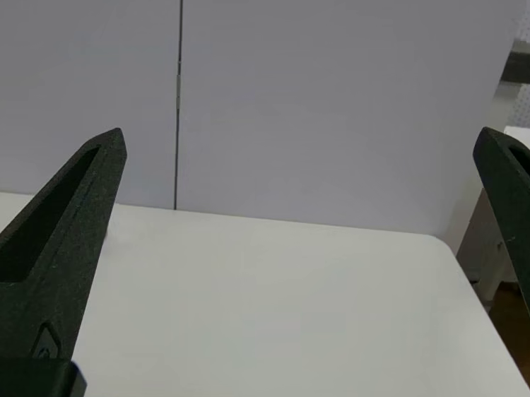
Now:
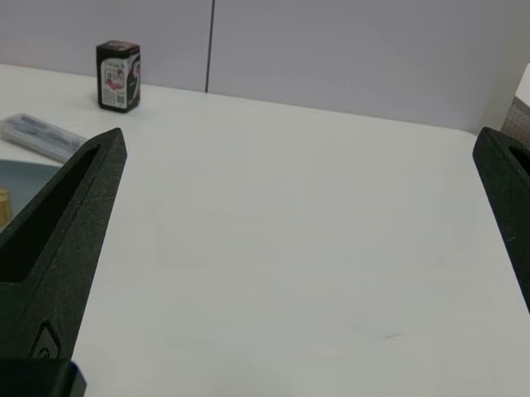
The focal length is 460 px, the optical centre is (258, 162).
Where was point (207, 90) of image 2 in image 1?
[176, 207]
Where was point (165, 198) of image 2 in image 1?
[132, 376]
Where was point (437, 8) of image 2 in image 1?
[399, 128]
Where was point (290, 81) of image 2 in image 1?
[259, 196]
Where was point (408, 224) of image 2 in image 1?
[377, 385]
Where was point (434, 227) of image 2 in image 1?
[402, 384]
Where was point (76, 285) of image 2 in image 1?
on the gripper
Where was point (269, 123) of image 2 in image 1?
[239, 248]
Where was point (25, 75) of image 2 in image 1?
out of view
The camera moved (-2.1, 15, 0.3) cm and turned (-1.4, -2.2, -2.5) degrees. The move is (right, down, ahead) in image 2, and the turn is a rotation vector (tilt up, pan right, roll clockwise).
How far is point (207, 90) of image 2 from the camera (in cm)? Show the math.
Same point in image 1: (176, 207)
Lens distortion: small
With the camera's turn undone = (176, 207) rotated by (1.4, 2.2, 2.5) degrees = (193, 192)
Shift in y = 192 - 90 = 102 px
Pixels from centre = 192 - 162 = 30 px
Depth = (focal length · move down - pixels from centre · move ahead) / shift = (460 · 15 - 30 · 0.3) / 102 = (6900 - 9) / 102 = 6891 / 102 = 67.6 cm
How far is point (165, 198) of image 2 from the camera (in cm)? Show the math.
Same point in image 1: (132, 376)
Lens distortion: small
With the camera's turn undone = (132, 376) rotated by (1.4, 2.2, 2.5) degrees = (143, 355)
Shift in y = 355 - 198 = 157 px
Pixels from centre = 355 - 162 = 193 px
Depth = (focal length · move down - pixels from centre · move ahead) / shift = (460 · 15 - 193 · 0.3) / 157 = (6900 - 57.9) / 157 = 6842.1 / 157 = 43.6 cm
